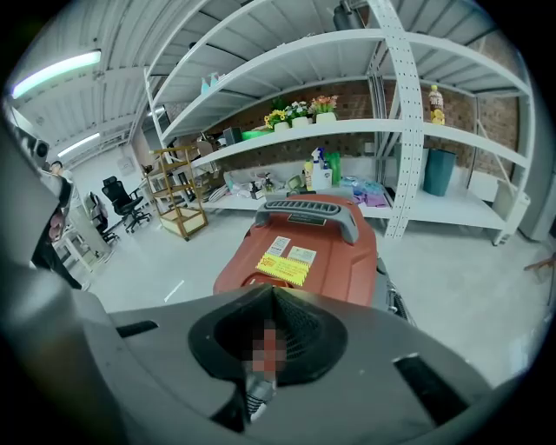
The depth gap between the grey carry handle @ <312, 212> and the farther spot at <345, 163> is 0.878 m.
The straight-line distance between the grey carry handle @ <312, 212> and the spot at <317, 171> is 0.716 m.
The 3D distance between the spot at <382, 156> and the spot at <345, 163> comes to 0.322 m.
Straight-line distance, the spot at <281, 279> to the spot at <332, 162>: 0.963 m.
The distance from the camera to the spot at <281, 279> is 0.139 m.
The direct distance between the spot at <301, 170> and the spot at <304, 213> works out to 1.224 m.
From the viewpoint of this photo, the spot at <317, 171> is 0.765 m away.
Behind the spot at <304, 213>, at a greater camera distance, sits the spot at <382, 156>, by 0.633 m.
